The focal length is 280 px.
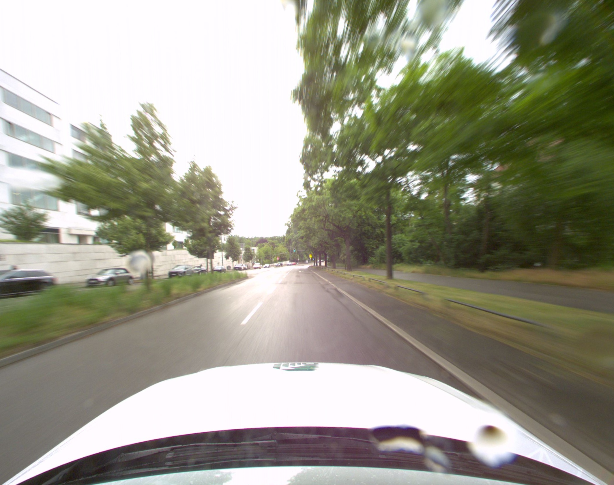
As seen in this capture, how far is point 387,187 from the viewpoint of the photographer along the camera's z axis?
9450 millimetres

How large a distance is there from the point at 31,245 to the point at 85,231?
1260 centimetres

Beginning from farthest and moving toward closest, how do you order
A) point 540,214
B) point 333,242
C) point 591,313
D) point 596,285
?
point 333,242 > point 540,214 > point 596,285 > point 591,313

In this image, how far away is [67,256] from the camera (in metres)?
24.9

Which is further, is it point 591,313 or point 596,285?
point 596,285

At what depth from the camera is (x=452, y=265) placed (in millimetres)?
18739

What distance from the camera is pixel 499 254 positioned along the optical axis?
16235 millimetres

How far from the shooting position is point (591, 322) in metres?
4.59

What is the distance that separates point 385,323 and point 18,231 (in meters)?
29.3

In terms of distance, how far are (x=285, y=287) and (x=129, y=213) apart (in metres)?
8.65

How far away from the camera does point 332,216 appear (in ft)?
85.2

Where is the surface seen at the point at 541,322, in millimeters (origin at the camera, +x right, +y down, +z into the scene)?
(3997, 1365, 4977)

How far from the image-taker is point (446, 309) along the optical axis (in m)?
6.99

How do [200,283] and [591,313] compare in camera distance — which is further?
[200,283]

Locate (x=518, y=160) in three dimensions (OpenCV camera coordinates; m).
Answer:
(3.14, -1.19, 4.44)

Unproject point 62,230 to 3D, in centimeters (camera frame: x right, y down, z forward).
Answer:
(-2775, -131, 3015)

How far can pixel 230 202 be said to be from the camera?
20.2 meters

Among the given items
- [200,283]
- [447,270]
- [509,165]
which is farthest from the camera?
[447,270]

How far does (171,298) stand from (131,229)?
64.8 feet

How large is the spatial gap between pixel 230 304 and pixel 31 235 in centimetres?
2415

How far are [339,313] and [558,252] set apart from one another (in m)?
13.1

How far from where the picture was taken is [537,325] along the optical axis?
4840mm
